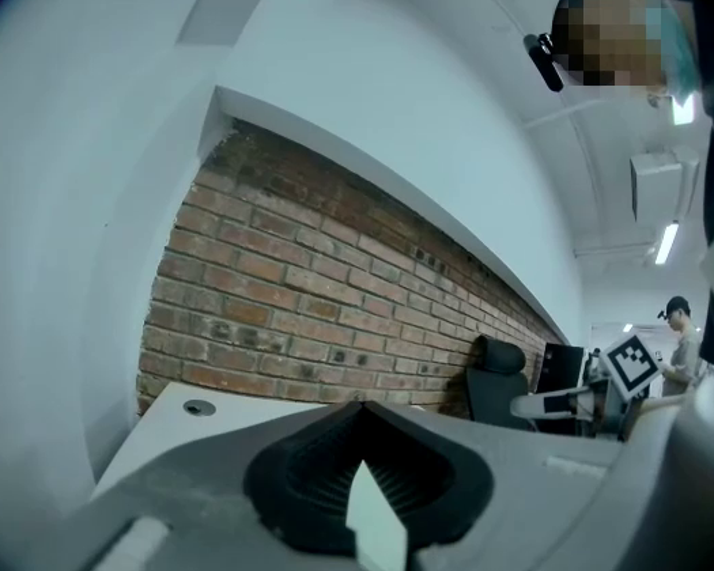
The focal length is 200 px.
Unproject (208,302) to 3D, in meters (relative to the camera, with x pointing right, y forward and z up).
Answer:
(-0.342, 0.412, -0.036)

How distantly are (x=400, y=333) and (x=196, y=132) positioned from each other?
2.617ft

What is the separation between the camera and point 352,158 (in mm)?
494

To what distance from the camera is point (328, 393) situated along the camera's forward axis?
0.537m

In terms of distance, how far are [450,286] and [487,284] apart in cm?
32.8

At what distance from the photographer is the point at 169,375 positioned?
0.350 metres

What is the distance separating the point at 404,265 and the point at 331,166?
0.398 meters

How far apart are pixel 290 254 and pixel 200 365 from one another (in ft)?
1.146

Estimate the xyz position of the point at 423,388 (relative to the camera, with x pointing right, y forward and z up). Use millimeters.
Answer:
(259, 717, -395)

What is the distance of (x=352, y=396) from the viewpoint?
57.2 cm

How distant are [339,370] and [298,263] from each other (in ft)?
1.056

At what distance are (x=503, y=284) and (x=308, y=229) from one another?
114.0 centimetres

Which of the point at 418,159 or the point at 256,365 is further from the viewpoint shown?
the point at 418,159

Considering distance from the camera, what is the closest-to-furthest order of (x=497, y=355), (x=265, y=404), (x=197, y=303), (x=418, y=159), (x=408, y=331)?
1. (x=197, y=303)
2. (x=265, y=404)
3. (x=418, y=159)
4. (x=408, y=331)
5. (x=497, y=355)

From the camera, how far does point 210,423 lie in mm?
280

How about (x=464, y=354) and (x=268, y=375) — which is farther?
(x=464, y=354)

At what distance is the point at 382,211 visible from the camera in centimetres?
66.2

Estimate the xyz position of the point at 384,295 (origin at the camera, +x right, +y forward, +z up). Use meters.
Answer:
(0.087, 0.648, -0.032)

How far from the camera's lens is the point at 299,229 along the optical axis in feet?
1.738

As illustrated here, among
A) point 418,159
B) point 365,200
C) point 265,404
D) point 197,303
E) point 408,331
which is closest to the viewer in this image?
point 197,303

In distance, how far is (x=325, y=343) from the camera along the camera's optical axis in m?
0.545

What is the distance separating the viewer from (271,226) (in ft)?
1.618

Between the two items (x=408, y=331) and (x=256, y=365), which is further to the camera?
(x=408, y=331)
